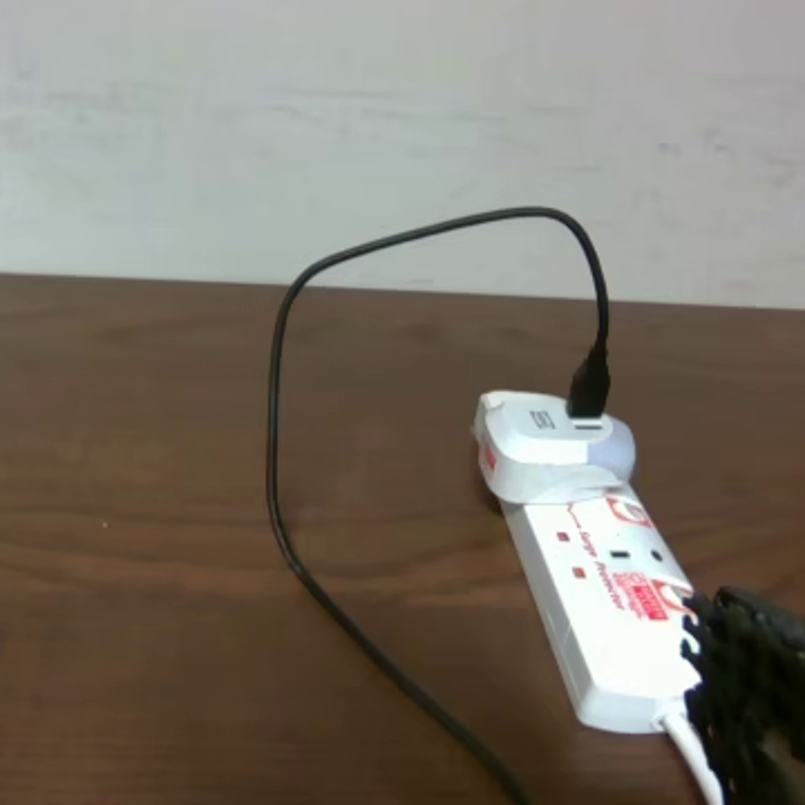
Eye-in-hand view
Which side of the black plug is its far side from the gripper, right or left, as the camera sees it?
right
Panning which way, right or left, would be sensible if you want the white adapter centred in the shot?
right
